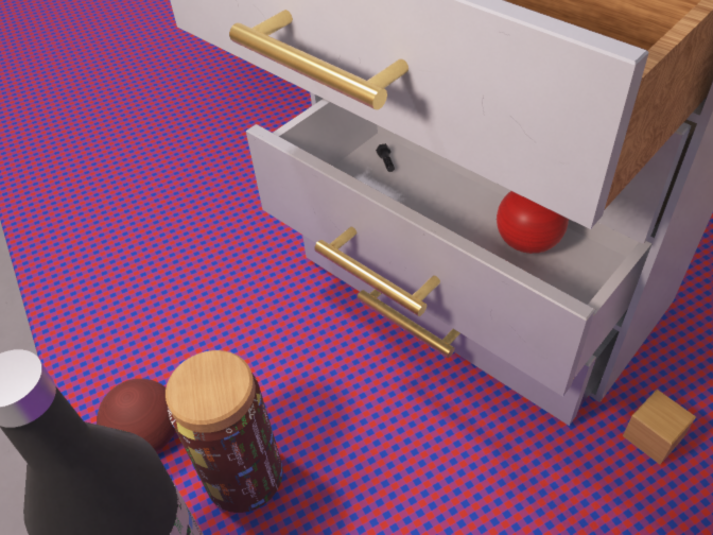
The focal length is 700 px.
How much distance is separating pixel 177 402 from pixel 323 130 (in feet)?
0.97

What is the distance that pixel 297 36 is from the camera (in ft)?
1.33

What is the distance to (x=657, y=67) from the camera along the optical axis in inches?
11.87

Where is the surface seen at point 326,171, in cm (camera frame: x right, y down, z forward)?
(-2.4, -7.6, 54.9)

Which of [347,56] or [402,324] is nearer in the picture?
[347,56]

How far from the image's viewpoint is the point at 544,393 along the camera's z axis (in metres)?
0.60

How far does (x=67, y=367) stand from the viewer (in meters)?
0.68

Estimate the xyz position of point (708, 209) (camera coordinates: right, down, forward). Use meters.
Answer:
(0.294, -0.049, 0.572)

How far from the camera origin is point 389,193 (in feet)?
2.17

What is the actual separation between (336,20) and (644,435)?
1.384 feet

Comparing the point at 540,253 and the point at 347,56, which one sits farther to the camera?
the point at 540,253

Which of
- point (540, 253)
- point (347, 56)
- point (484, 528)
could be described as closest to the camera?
point (347, 56)

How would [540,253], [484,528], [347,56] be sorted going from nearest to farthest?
1. [347,56]
2. [484,528]
3. [540,253]

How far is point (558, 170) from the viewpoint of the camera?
1.080ft

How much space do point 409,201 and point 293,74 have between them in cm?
24.8

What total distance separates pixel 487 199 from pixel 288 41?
11.65 inches

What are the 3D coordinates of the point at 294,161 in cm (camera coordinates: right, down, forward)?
(-5.0, -8.6, 56.8)

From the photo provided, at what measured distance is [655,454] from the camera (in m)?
0.58

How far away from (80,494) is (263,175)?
33.1cm

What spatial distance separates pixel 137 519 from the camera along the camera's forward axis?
0.38 meters

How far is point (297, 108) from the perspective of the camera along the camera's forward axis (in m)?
0.95

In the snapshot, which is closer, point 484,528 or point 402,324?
point 484,528

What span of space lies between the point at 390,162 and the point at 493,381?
0.23m
